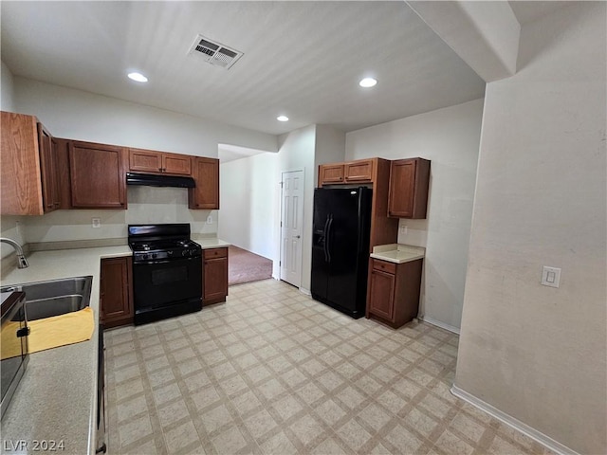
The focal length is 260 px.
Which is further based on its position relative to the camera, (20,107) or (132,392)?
(20,107)

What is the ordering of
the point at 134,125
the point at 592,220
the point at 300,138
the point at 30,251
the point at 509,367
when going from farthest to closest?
the point at 300,138 > the point at 134,125 > the point at 30,251 > the point at 509,367 > the point at 592,220

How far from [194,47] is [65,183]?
2133mm

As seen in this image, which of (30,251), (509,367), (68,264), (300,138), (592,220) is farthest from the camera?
(300,138)

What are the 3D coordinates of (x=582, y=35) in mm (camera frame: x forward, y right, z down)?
(1530, 1648, -1133)

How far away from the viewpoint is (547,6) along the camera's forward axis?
1.55m

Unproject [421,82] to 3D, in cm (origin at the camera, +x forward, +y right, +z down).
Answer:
(251, 114, -140)

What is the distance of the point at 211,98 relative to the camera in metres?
3.07

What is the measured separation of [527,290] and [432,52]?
73.8 inches

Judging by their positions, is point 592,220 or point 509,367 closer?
point 592,220

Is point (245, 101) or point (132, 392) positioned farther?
point (245, 101)

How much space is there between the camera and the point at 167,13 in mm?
1691

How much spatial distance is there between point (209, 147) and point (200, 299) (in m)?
2.26

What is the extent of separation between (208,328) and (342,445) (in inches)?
77.9

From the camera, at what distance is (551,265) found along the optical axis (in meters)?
1.67

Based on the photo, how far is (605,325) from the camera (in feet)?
4.96

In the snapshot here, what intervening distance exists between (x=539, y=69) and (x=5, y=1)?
3.37m

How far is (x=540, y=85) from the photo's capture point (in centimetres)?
168

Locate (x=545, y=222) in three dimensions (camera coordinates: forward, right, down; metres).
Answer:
(1.68, 1.57, -0.03)

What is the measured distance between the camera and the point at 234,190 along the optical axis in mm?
7570

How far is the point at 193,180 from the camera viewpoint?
356 centimetres

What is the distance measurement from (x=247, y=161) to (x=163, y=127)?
3.34 metres

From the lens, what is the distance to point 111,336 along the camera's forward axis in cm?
281
